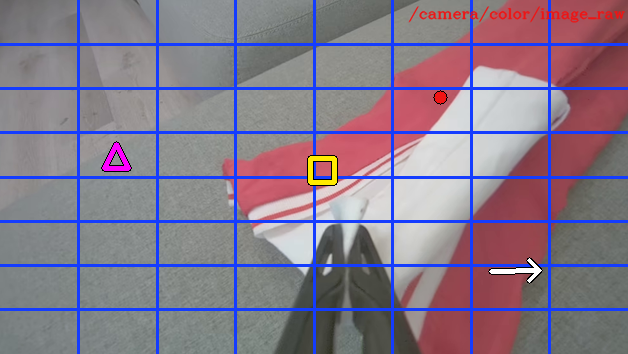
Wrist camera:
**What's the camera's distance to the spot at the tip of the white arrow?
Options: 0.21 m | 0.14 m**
0.14 m

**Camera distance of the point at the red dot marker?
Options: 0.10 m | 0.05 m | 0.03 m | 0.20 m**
0.20 m

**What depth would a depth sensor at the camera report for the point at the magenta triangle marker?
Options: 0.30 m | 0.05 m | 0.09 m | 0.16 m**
0.30 m

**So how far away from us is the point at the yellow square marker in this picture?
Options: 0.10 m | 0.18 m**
0.18 m

